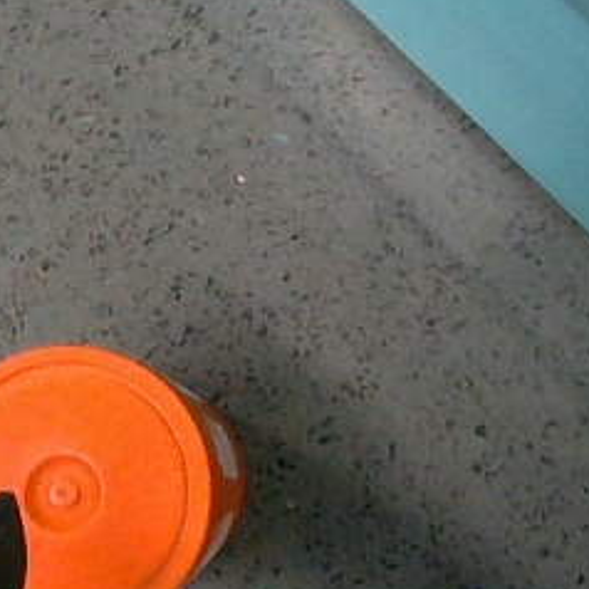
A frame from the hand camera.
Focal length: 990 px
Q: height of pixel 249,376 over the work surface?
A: It's 0.0 cm up.
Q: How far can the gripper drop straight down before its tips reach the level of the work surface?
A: The drop is 12.8 cm.
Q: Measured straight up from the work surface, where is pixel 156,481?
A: It's 7.9 cm up.
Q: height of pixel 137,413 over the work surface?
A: It's 7.9 cm up.
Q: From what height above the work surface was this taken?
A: The camera is at 23.1 cm.
